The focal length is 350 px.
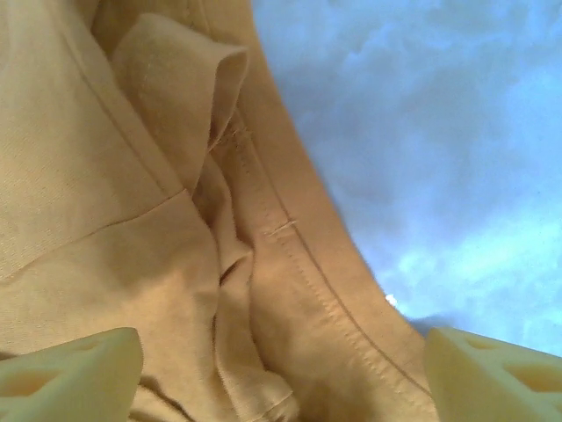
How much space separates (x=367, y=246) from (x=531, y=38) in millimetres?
94

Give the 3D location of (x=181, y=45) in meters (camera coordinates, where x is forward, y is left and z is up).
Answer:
(0.103, 0.030, 0.051)

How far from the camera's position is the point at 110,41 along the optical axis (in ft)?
0.38

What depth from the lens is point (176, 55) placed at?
103mm

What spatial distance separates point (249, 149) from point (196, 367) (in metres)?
0.08

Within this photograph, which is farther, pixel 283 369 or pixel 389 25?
pixel 283 369

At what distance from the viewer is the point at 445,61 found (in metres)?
0.12

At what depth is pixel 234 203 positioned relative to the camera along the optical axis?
0.13 metres

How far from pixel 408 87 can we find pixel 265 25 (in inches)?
2.16

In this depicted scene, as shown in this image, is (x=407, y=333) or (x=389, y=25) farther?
(x=407, y=333)

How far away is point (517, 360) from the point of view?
71 millimetres

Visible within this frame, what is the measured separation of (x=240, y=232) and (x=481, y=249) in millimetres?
95

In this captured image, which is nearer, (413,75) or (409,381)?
(413,75)

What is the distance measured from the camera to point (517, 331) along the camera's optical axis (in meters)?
0.14

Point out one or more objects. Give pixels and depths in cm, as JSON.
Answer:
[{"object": "curled sleeve", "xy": [180, 79], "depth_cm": 10.4}]

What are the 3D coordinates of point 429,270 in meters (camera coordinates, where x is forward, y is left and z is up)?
(0.135, -0.058, -0.022)

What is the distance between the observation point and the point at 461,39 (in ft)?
0.40

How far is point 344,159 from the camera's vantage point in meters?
0.13
